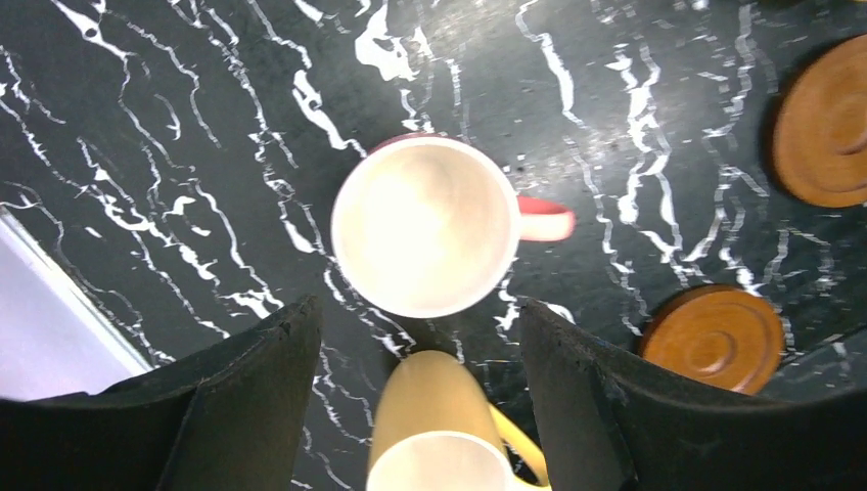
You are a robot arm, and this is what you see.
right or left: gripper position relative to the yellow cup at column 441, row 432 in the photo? Left
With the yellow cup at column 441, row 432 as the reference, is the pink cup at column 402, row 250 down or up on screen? Up
